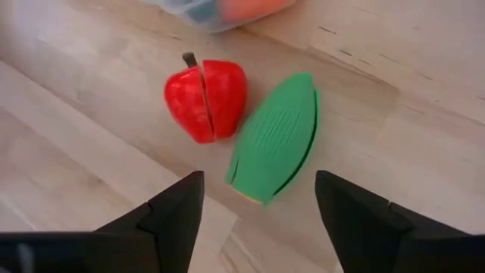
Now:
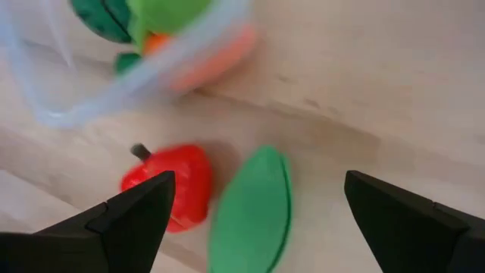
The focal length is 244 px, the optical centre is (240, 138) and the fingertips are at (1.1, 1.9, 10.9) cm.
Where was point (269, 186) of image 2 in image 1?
[303, 102]
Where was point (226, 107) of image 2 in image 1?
[267, 46]
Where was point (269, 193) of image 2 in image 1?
[300, 109]
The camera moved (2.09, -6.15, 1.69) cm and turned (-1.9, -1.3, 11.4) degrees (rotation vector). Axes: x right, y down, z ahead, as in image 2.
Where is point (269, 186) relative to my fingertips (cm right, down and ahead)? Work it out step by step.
Same point in image 1: (303, 102)
Lens distortion: small
With the camera's turn undone = (303, 102) rotated by (1.9, 1.3, -11.4) degrees = (300, 81)
Disparity in y = 81 - 186 = -105 px
Pixels from centre = 81 - 138 = -57 px
Depth = (focal length * move down - pixels from centre * move ahead) / disparity = (244 * (-6.15) - (-57) * 1.69) / (-105) = (-1500.6 - (-96.33)) / (-105) = -1404.27 / (-105) = 13.4 cm
Right of the camera = (x - centre x) * depth / focal length = (269 - 240) * 13.4 / 244 = 1.6 cm
Down from the camera = (y - centre y) * depth / focal length = (186 - 138) * 13.4 / 244 = 2.6 cm
Offset = (right, down, depth) - fingertips = (1.6, 2.6, 13.4) - (1.1, 1.9, 10.9) = (0.5, 0.7, 2.5) cm
Is that point where the fingertips would close? no
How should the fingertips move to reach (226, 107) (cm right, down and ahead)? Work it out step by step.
Same point in image 1: (267, 46)
Lens distortion: small
With the camera's turn undone = (267, 46) rotated by (1.9, 1.3, -11.4) degrees = (253, 32)
Disparity in y = 32 - 107 = -75 px
Pixels from centre = 32 - 138 = -106 px
Depth = (focal length * move down - pixels from centre * move ahead) / disparity = (244 * (-6.15) - (-106) * 1.69) / (-75) = (-1500.6 - (-179.14)) / (-75) = -1321.46 / (-75) = 17.6 cm
Right of the camera = (x - centre x) * depth / focal length = (226 - 240) * 17.6 / 244 = -1.0 cm
Down from the camera = (y - centre y) * depth / focal length = (107 - 138) * 17.6 / 244 = -2.2 cm
Offset = (right, down, depth) - fingertips = (-1.0, -2.2, 17.6) - (1.1, 1.9, 10.9) = (-2.1, -4.1, 6.7) cm
Is that point where the fingertips would close? no
